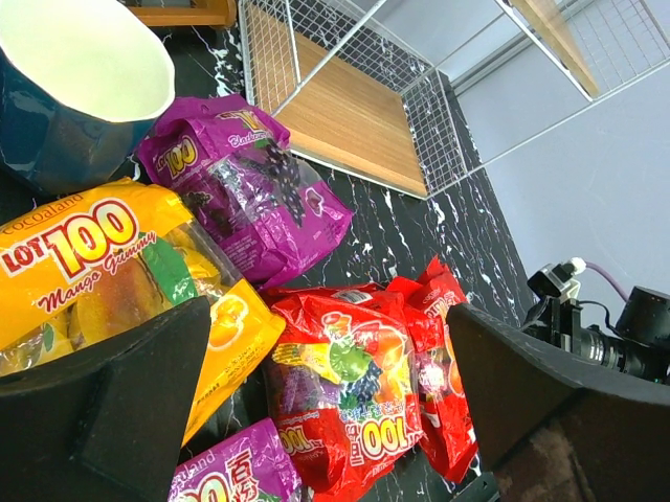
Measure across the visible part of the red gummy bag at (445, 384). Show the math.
Physical size ≈ 20.4 cm
Edges: (422, 274), (464, 474)
Size in pixels = √((464 − 422)² + (474 − 274)²) = 204 px
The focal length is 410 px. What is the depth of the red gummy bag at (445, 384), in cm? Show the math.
Distance from the camera = focal length × physical size / size in pixels = 410 × 20.4 / 204 = 41.0 cm
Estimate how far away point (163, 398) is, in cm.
10.6
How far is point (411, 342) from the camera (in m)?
0.382
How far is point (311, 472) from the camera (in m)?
0.278
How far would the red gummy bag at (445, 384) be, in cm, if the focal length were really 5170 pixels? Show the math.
Distance from the camera = focal length × physical size / size in pixels = 5170 × 20.4 / 204 = 517.0 cm
